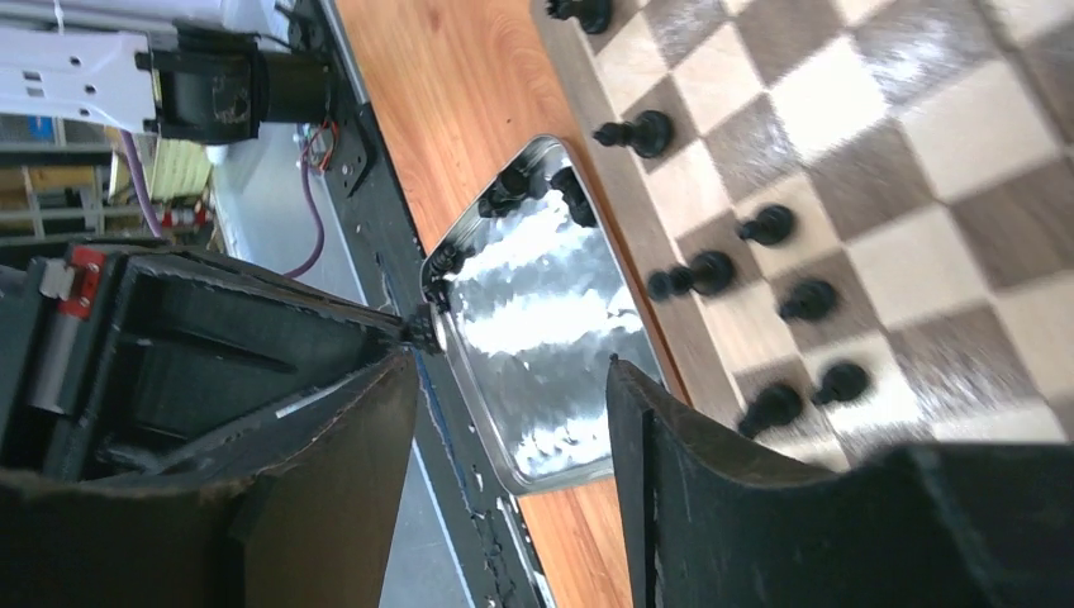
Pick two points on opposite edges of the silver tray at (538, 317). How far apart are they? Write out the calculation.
Actual size ≈ 18.9 cm
Opposite edges: (486, 189), (598, 477)
Size in the image = sqrt((598 - 486)^2 + (477 - 189)^2) = 309 px
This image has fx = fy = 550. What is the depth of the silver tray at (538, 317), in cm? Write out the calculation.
Distance from the camera = focal length * actual size / size in the image = 550 * 18.9 / 309 = 33.6 cm
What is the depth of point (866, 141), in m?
0.171
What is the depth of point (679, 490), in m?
0.076
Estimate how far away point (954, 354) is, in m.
0.164
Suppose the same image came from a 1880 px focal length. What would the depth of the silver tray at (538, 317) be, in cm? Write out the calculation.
Distance from the camera = focal length * actual size / size in the image = 1880 * 18.9 / 309 = 115.0 cm
